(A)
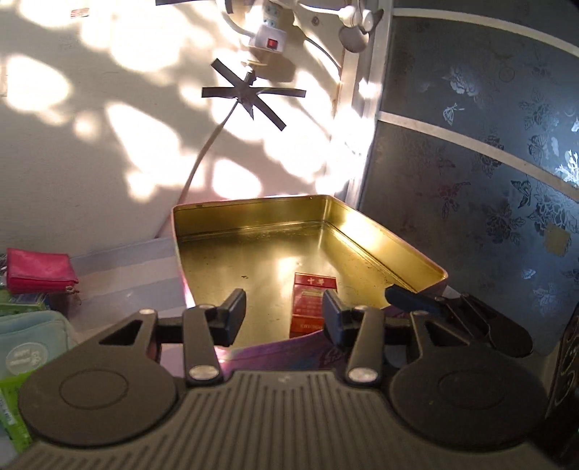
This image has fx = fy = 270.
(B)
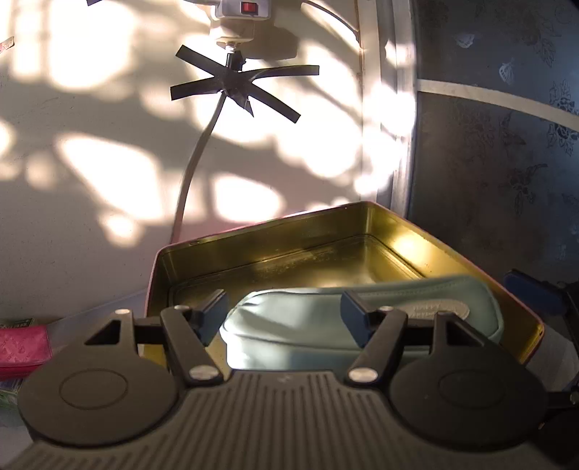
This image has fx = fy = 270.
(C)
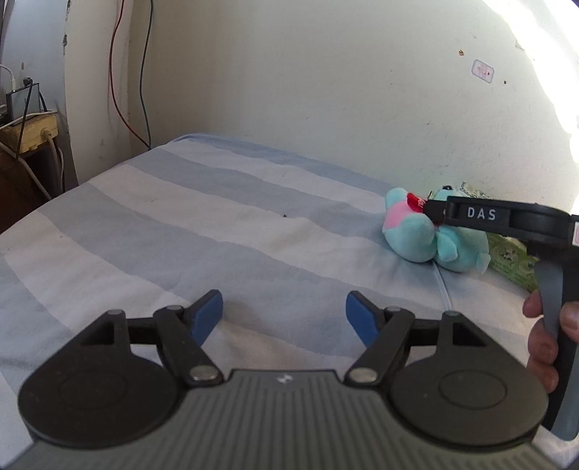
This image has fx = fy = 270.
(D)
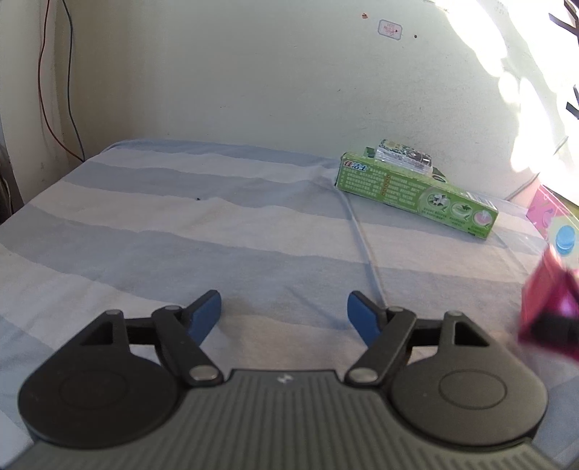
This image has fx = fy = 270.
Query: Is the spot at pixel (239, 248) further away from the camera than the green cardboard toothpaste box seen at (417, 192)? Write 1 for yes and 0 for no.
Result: 0
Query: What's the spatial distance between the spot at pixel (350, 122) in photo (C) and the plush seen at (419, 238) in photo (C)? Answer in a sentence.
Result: They're about 21.3 centimeters apart.
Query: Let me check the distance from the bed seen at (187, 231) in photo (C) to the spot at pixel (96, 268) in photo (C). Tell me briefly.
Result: Approximately 7.9 centimeters.
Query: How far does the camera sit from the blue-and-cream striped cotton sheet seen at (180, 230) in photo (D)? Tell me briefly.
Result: Approximately 20.8 centimeters.
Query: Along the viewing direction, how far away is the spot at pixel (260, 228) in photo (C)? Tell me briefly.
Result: Approximately 22.4 centimeters.
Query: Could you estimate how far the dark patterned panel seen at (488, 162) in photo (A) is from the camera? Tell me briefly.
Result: Looks like 39.5 centimeters.
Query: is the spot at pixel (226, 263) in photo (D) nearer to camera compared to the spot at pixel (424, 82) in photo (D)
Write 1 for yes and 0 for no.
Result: 1
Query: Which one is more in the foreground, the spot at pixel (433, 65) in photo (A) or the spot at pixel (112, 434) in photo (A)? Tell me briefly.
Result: The spot at pixel (112, 434) in photo (A).
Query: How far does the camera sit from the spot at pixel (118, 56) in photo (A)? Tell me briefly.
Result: About 26.7 centimeters from the camera.
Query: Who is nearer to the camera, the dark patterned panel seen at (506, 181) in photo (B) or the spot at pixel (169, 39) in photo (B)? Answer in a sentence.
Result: It's the spot at pixel (169, 39) in photo (B).
